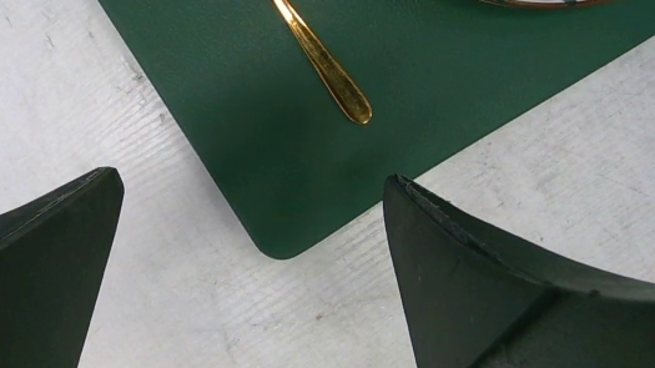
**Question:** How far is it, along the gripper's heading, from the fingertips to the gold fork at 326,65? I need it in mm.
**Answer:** 83 mm

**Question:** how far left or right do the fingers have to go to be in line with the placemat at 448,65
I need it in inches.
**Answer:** Right by 3.4 in

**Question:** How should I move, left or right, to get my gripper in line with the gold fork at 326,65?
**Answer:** Right

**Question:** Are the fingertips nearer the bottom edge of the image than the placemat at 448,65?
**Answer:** Yes

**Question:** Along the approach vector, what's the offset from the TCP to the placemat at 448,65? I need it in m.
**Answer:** 0.084 m

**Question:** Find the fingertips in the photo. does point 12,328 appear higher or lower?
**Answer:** Lower

